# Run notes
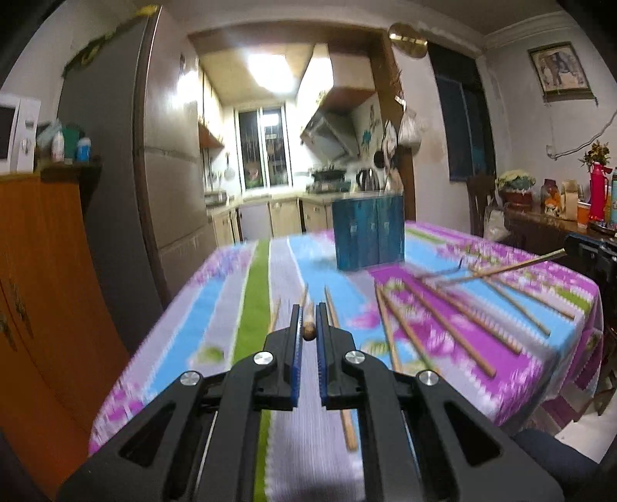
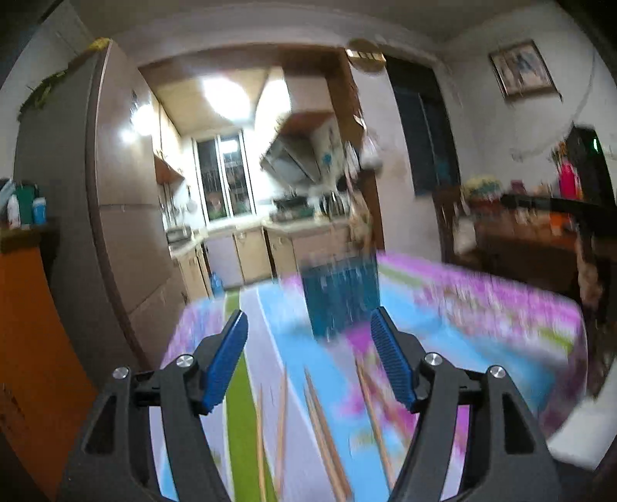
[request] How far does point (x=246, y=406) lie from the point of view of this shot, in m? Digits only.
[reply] 0.29
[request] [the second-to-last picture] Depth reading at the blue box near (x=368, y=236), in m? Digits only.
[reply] 0.42
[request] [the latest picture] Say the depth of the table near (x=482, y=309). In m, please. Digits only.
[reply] 0.38
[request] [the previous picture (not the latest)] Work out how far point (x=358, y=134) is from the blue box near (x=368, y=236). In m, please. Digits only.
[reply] 2.07
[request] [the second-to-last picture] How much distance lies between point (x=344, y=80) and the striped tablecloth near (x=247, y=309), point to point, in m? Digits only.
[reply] 1.82
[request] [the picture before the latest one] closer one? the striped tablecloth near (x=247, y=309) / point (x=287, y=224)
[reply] striped tablecloth near (x=247, y=309)
